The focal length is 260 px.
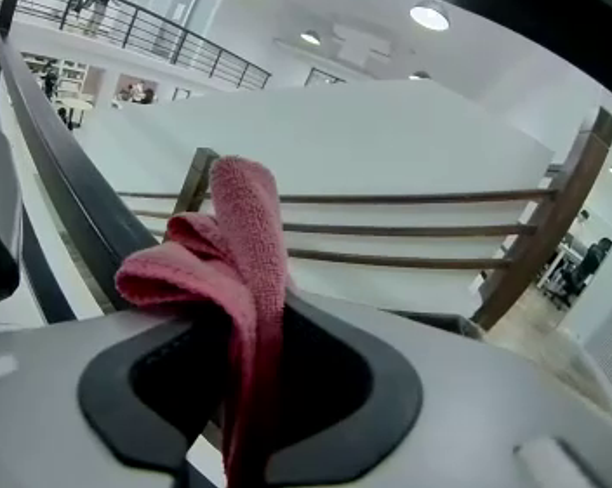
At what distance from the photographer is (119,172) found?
2041 millimetres

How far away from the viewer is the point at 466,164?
1086 millimetres

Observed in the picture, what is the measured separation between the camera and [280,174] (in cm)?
142.0

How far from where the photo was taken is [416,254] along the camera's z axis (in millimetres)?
1238

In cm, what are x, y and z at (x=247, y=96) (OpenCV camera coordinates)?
(-34.5, -89.3, 138.6)

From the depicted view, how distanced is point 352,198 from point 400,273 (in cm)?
42.9

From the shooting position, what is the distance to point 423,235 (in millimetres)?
1211

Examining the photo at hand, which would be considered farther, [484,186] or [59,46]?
[59,46]

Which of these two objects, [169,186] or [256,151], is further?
[169,186]

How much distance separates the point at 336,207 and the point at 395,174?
1.093 feet

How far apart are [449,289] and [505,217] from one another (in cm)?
40.4

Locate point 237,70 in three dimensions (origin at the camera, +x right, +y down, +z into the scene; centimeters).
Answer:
(-167.0, -432.4, 540.3)

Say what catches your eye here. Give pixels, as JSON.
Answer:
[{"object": "dark rail", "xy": [65, 174]}, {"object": "cloth", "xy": [228, 252]}]

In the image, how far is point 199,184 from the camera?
5.592ft

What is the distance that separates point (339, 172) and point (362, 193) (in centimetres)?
15.6

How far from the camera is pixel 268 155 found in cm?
142.3

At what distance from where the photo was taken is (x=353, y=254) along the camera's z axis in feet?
4.39

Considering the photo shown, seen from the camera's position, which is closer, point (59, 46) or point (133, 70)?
point (59, 46)
